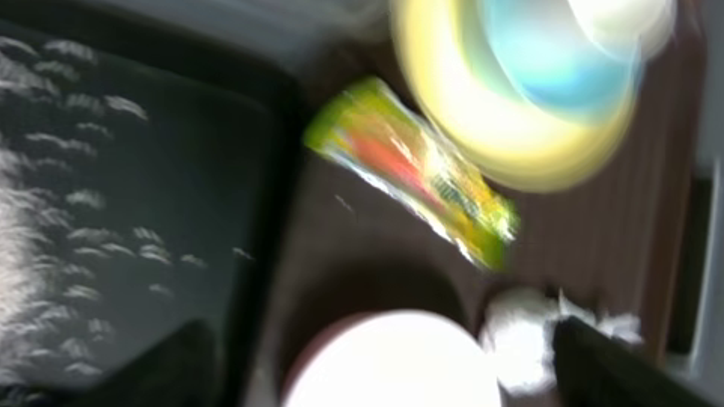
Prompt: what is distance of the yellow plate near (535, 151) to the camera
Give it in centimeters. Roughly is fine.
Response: 33 cm

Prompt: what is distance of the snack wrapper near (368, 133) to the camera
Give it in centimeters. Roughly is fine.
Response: 28 cm

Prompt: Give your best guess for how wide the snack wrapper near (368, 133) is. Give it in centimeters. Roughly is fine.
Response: 5 cm

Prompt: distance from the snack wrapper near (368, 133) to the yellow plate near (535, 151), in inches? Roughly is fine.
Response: 5 in

